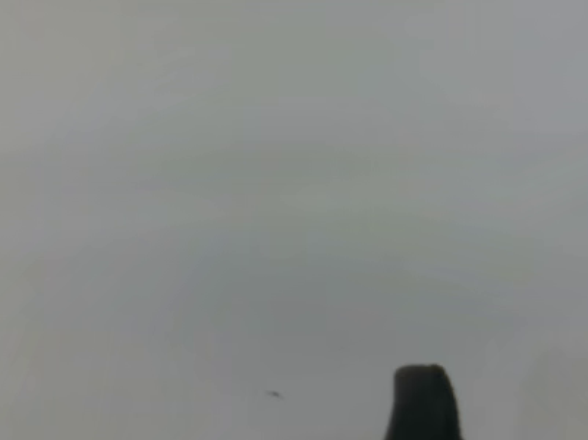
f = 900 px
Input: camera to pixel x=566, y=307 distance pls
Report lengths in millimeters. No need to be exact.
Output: It's about 405 millimeters away.
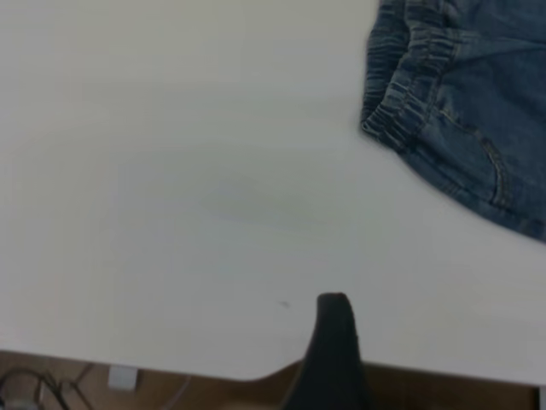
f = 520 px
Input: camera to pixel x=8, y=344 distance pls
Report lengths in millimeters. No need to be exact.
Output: It's about 357 millimeters away.
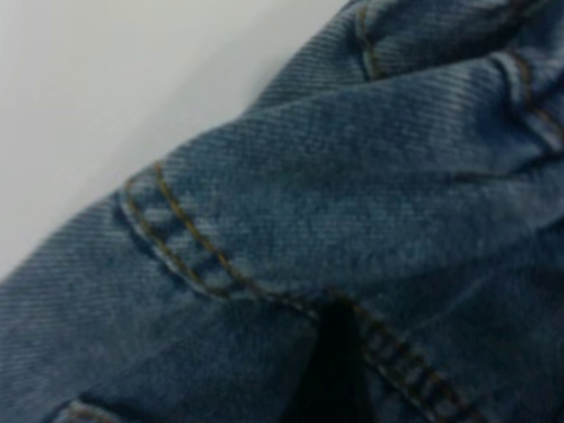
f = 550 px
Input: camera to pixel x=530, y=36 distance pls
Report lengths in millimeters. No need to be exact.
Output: It's about 118 millimeters away.
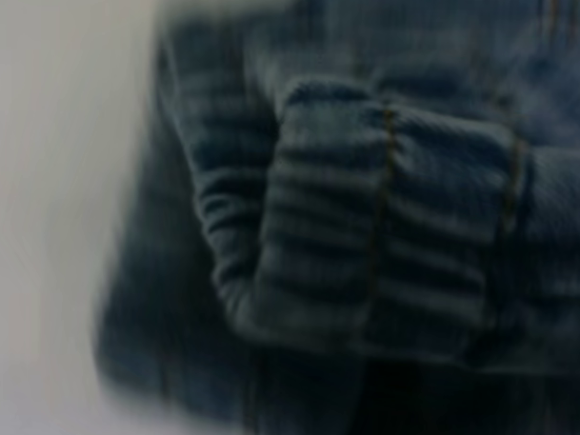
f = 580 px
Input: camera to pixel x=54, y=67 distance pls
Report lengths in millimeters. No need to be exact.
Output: It's about 171 millimeters away.
